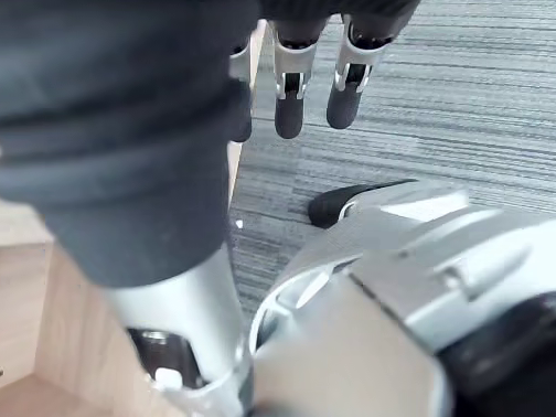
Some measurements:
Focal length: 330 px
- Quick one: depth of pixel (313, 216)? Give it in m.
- Approx. 0.606 meters.
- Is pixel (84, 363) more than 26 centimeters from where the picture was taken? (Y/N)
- Y.
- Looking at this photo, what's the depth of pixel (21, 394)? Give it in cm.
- Approx. 59.9 centimeters.
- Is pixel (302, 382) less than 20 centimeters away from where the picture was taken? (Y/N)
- Y.
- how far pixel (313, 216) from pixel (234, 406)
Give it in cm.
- Approx. 53.3 centimeters.
